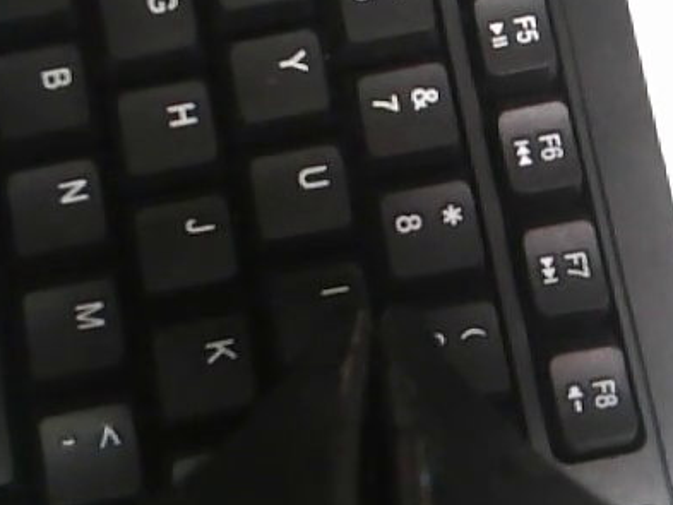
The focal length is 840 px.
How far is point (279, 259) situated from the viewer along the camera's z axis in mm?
132

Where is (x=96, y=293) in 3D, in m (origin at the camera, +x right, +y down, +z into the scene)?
(-0.037, 0.006, 0.132)

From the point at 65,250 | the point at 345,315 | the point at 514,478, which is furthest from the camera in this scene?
the point at 65,250

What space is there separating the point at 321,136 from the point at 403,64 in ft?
0.057

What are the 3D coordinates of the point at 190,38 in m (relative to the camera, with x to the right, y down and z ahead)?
(-0.023, -0.034, 0.133)

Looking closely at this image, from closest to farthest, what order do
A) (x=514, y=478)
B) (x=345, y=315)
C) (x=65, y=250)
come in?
(x=514, y=478) → (x=345, y=315) → (x=65, y=250)

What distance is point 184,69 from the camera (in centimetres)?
13.4

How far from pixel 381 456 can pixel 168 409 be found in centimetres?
4.1

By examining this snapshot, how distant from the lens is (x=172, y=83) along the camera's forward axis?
134mm

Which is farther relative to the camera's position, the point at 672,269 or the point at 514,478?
the point at 672,269

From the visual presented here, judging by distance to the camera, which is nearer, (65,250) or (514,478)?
(514,478)

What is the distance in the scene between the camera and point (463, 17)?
0.132 meters

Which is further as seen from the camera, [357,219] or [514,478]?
[357,219]

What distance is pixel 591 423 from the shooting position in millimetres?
128

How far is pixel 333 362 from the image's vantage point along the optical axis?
98 mm

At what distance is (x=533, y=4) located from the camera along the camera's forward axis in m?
0.129

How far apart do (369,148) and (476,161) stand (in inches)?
0.68

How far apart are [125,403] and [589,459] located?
7.0 centimetres

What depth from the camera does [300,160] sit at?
131 millimetres

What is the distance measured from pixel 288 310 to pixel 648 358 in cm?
5.5

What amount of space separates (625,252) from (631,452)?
0.030 metres

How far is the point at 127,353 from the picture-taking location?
0.434 ft

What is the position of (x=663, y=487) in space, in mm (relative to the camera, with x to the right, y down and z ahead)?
(49, 35, 129)
